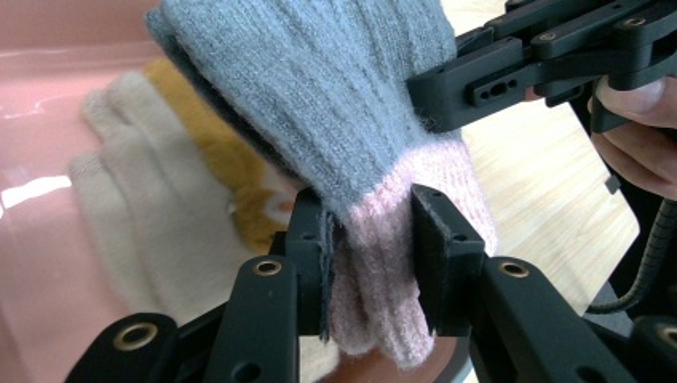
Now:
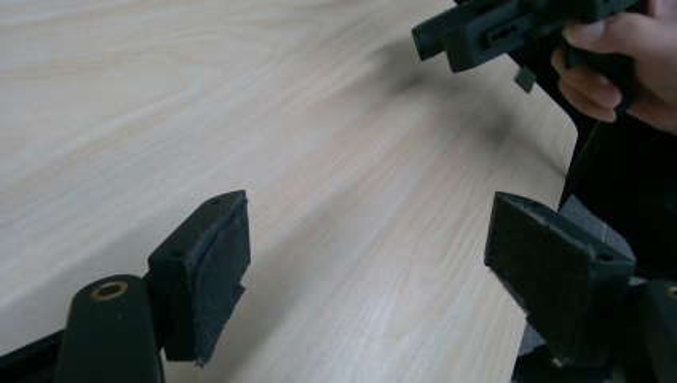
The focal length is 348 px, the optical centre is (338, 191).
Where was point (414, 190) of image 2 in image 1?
[540, 227]
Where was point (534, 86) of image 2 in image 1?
[617, 191]
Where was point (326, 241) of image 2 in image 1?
[503, 235]
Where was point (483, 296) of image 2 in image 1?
[563, 292]
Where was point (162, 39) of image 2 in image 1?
hidden
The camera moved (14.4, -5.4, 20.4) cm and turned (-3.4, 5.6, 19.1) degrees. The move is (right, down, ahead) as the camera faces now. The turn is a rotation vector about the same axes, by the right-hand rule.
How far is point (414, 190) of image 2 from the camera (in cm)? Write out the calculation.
Same point in image 1: (540, 227)
Lens distortion: small
Without the rotation = (540, 227) rotated by (3.4, -5.6, -19.1) degrees = (495, 146)
Disparity in x = 495 - 414 = 81 px
Pixels from centre = 495 - 338 = 157 px
Depth = (focal length * move right - pixels from centre * move ahead) / disparity = (348 * 14.4 - 157 * 20.4) / 81 = (5011.2 - 3202.8) / 81 = 1808.4 / 81 = 22.3 cm
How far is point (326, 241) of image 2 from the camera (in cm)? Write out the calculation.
Same point in image 1: (503, 235)
Lens distortion: small
Without the rotation = (503, 235) rotated by (3.4, -5.6, -19.1) degrees = (465, 165)
Disparity in x = 465 - 326 = 139 px
Pixels from centre = 465 - 338 = 127 px
Depth = (focal length * move right - pixels from centre * move ahead) / disparity = (348 * 14.4 - 127 * 20.4) / 139 = (5011.2 - 2590.8) / 139 = 2420.4 / 139 = 17.4 cm
